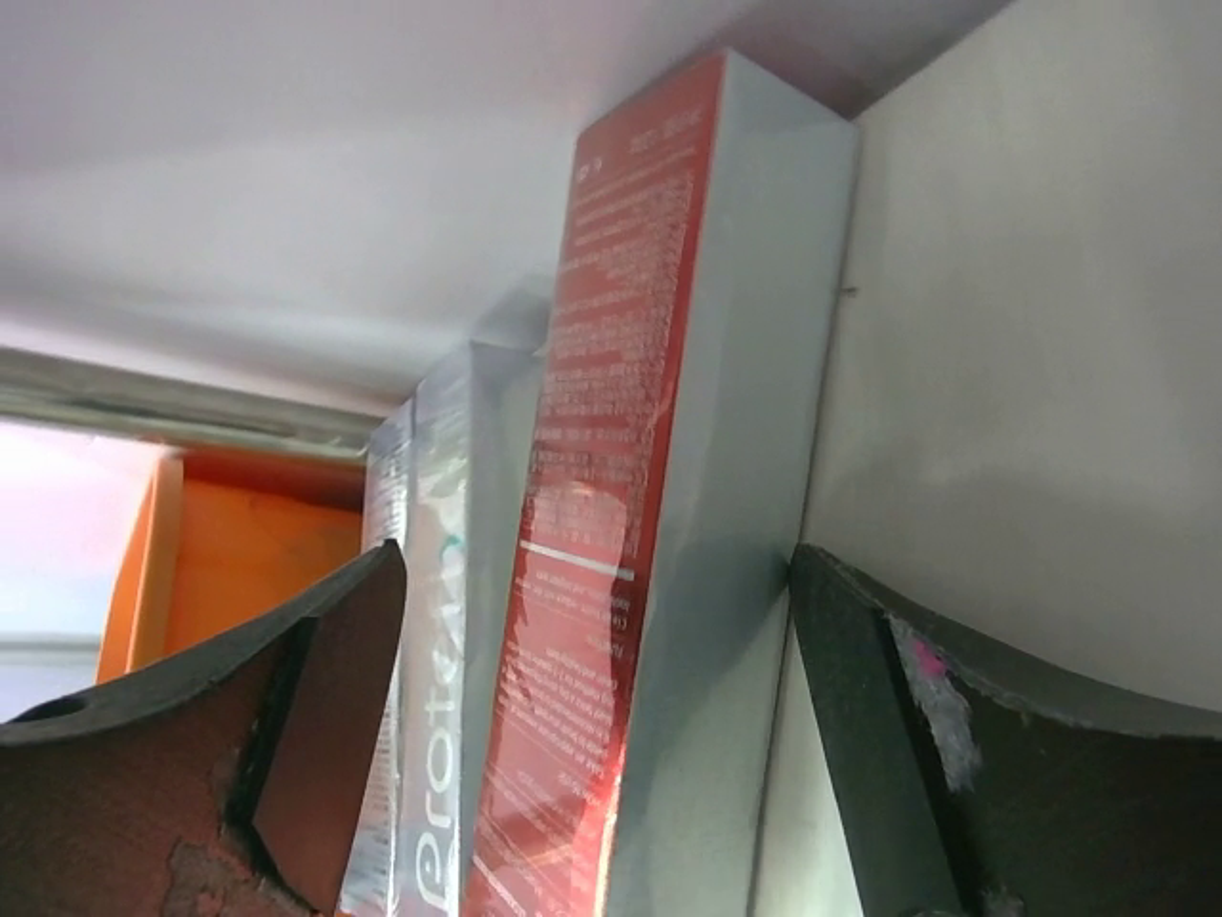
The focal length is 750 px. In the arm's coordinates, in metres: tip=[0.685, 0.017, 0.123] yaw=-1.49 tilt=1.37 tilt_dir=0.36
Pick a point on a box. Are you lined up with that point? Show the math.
Box: at (711, 190)
Where the gripper would land if lowered vertically: (598, 564)
Gap right in the image ≈ 0.043 m
Gap up in the image ≈ 0.061 m
Image right, in the arm's axes = (cos(yaw), sin(yaw)) = (cos(-1.49), sin(-1.49)) = (0.081, -0.997)
Image up, in the arm's axes = (-sin(yaw), cos(yaw)) = (0.997, 0.081)
Move = gap right × image right + gap up × image up = 0.043 × (0.081, -0.997) + 0.061 × (0.997, 0.081) = (0.064, -0.038) m
Goal = tip + move = (0.685, 0.017) + (0.064, -0.038) = (0.749, -0.021) m
Distance to move = √(0.064² + (-0.038)²) = 0.074 m
Lined up (within 0.02 m)? 0.074 ≥ 0.02, so no
